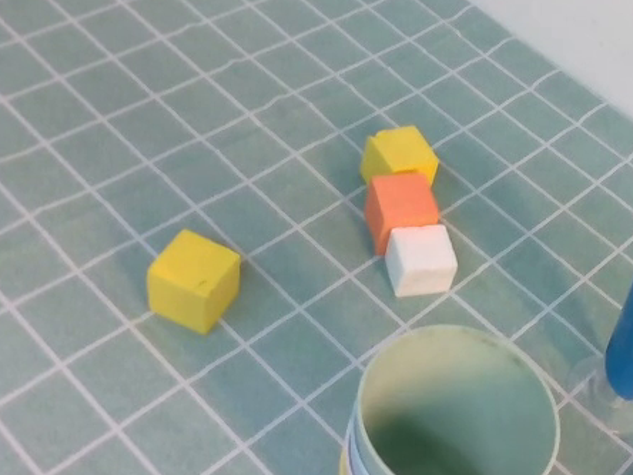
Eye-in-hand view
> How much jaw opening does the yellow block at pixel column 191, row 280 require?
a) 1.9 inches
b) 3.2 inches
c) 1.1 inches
a) 1.9 inches
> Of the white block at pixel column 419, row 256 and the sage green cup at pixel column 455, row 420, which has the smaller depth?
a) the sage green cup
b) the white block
a) the sage green cup
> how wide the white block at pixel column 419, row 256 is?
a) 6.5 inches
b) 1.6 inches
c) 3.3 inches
b) 1.6 inches
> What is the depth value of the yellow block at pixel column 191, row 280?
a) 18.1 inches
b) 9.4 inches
a) 18.1 inches
